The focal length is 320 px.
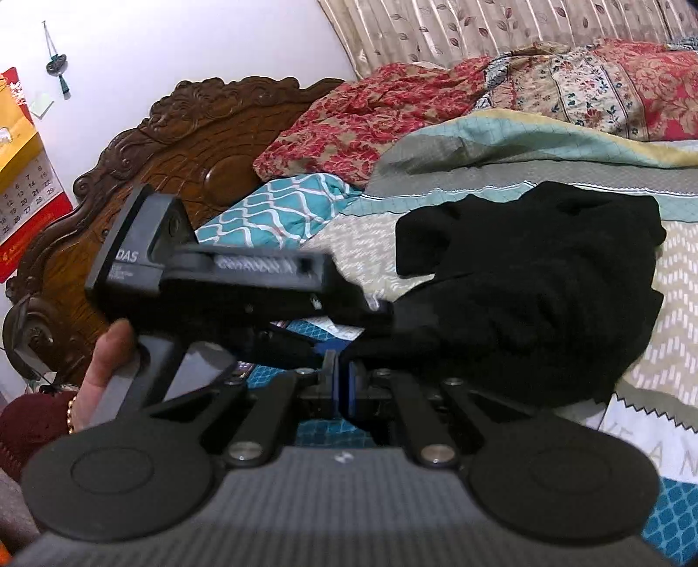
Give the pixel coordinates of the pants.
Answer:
(545, 279)

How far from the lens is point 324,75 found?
127.4 cm

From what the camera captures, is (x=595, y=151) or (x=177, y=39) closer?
(x=595, y=151)

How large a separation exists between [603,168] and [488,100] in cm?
39.5

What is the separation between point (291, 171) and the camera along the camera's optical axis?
3.224 feet

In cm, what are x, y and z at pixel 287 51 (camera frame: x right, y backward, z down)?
(-22.8, -113.6, -97.8)

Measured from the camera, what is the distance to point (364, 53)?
129.8 centimetres

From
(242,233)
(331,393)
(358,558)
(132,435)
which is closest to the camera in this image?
(358,558)

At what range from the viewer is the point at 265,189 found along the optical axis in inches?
38.59

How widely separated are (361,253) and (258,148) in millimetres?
728

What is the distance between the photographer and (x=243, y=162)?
1034 mm

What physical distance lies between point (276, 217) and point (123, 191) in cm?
52.3

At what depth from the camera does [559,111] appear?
1.547 feet

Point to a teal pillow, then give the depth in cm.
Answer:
(279, 210), 81.5 cm

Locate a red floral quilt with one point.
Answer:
(349,127)

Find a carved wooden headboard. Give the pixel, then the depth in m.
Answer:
[175, 144], 0.899 m

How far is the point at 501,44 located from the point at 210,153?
1165 mm

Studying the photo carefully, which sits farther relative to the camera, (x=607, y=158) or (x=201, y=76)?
(x=201, y=76)

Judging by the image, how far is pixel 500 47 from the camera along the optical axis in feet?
2.979

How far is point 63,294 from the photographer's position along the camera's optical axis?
0.717 meters

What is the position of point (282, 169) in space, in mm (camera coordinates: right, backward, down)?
(-185, -996, -354)
